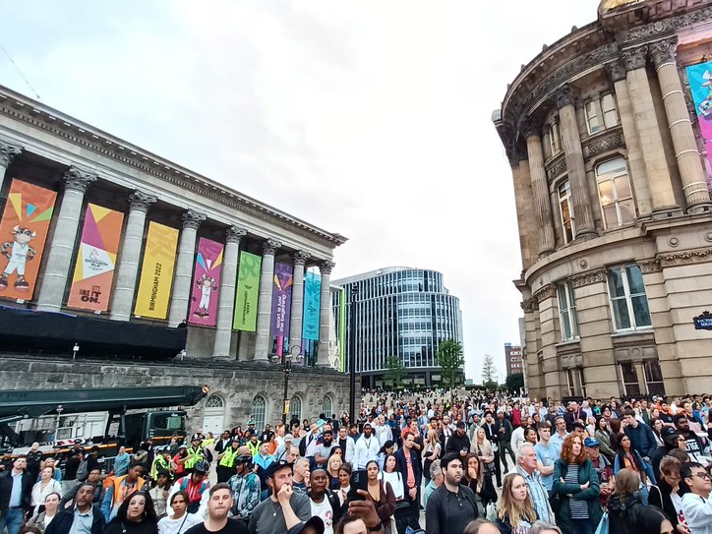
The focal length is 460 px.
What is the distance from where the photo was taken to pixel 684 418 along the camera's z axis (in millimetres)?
9560

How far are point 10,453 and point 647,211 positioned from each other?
2684 cm

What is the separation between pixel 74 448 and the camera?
19.0 metres

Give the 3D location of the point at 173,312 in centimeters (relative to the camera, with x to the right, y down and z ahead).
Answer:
(-1263, 315, 3659)

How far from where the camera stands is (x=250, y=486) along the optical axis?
1033 centimetres

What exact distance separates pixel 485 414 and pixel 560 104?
18.0 m

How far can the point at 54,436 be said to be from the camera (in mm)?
24072

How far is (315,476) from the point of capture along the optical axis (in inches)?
251

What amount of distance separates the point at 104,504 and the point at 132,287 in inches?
1037

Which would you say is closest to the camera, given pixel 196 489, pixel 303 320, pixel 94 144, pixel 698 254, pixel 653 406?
pixel 196 489

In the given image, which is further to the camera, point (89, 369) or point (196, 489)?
point (89, 369)

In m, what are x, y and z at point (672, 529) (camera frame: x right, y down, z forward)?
(2.77, 2.30, 3.69)

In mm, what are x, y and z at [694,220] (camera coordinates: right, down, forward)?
(14847, -2000, 17674)

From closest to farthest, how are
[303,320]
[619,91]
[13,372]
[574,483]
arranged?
[574,483], [619,91], [13,372], [303,320]

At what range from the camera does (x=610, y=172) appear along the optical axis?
22555 mm

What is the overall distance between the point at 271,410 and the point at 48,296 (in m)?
17.2

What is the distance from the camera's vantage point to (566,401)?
21.2 meters

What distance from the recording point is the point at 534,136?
92.7 ft

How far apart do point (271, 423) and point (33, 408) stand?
20853 mm

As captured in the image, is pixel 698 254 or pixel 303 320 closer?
pixel 698 254

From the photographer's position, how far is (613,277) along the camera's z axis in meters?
21.0

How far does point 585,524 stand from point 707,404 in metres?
11.3

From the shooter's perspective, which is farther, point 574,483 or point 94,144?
point 94,144
